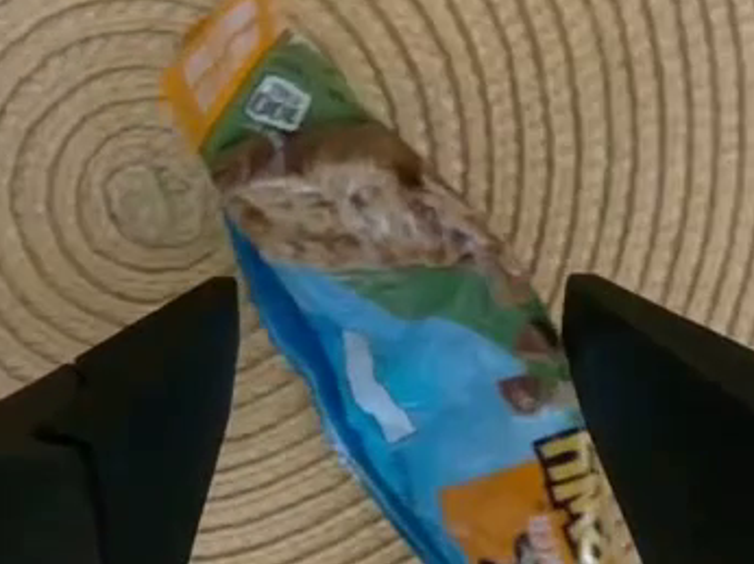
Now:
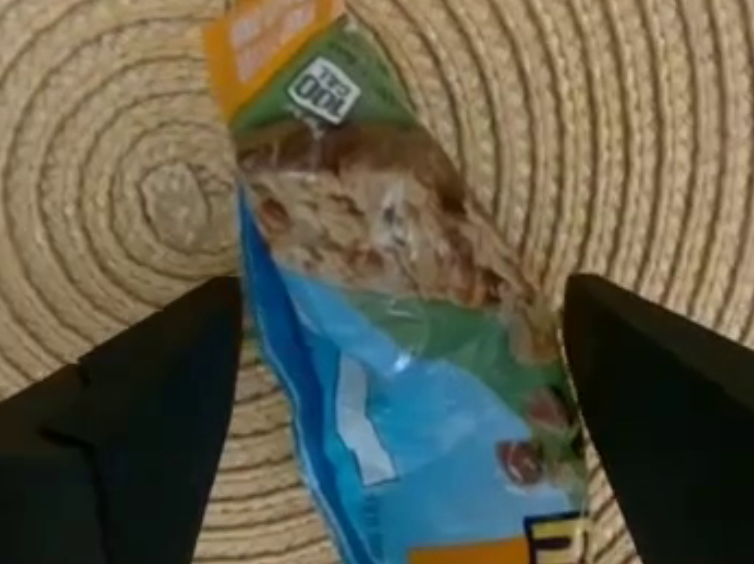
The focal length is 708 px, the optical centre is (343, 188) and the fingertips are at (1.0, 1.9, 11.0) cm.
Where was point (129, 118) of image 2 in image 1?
[94, 123]
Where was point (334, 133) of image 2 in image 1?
[293, 140]
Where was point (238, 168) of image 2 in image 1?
[208, 179]
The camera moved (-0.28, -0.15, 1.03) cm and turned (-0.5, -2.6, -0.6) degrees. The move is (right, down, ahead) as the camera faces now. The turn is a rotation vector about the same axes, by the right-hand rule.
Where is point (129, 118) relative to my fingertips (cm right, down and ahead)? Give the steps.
Same point in image 1: (94, 123)
Lens distortion: small
With the camera's turn undone = (94, 123) rotated by (0.5, 2.6, 0.6) degrees = (130, 115)
Disparity in y = 115 - 118 = -3 px, too small to triangulate
Depth ~ 10.3 cm
Right of the camera = (x - centre x) * depth / focal length = (129 - 343) * 10.3 / 708 = -3.1 cm
Down from the camera = (y - centre y) * depth / focal length = (118 - 188) * 10.3 / 708 = -1.0 cm
Offset = (right, down, depth) - fingertips = (-3.1, -1.0, 10.3) - (1.0, 1.9, 11.0) = (-4.1, -2.9, -0.7) cm
If I closed now, would that point be between the fingertips? no
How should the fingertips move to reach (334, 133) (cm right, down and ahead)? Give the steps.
Same point in image 1: (293, 140)
Lens distortion: small
With the camera's turn undone = (293, 140) rotated by (0.5, 2.6, 0.6) degrees = (326, 134)
Disparity in x = 326 - 334 = -8 px, too small to triangulate
Depth ~ 9.4 cm
Right of the camera = (x - centre x) * depth / focal length = (334 - 343) * 9.4 / 708 = -0.1 cm
Down from the camera = (y - centre y) * depth / focal length = (133 - 188) * 9.4 / 708 = -0.7 cm
Offset = (right, down, depth) - fingertips = (-0.1, -0.7, 9.4) - (1.0, 1.9, 11.0) = (-1.1, -2.6, -1.6) cm
If I closed now, would that point be between the fingertips? no
